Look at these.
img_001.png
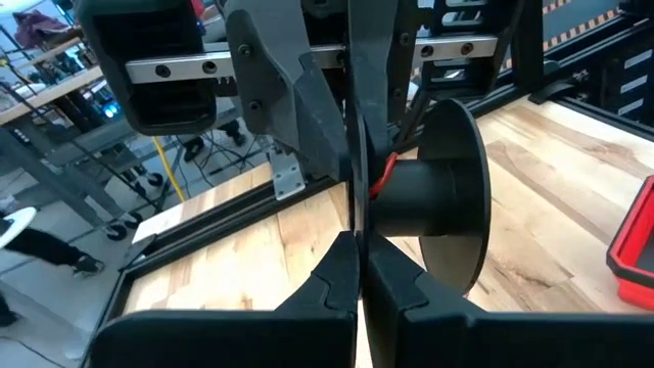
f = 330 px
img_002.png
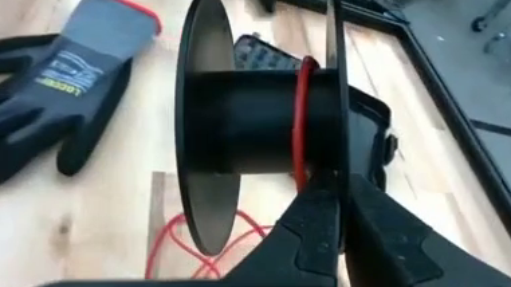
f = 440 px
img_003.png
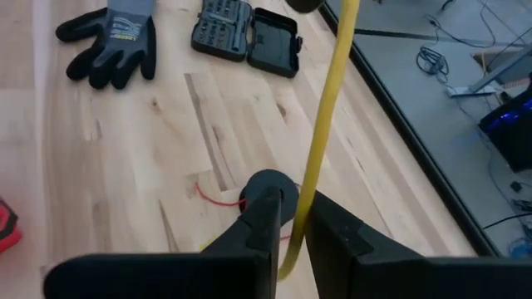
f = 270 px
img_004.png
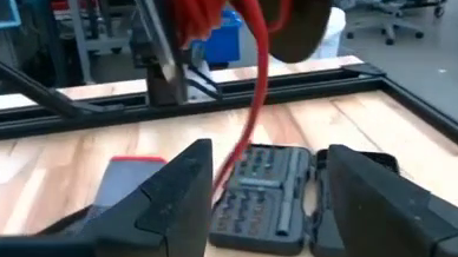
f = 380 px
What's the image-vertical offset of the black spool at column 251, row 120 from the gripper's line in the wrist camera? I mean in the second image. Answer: up: 1.0 centimeters
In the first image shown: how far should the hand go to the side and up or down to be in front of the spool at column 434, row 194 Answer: right: 2.8 centimeters, up: 1.2 centimeters
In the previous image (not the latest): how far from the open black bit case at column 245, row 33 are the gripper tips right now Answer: 43.1 centimeters
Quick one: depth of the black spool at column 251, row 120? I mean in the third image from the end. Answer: 12.6 centimeters
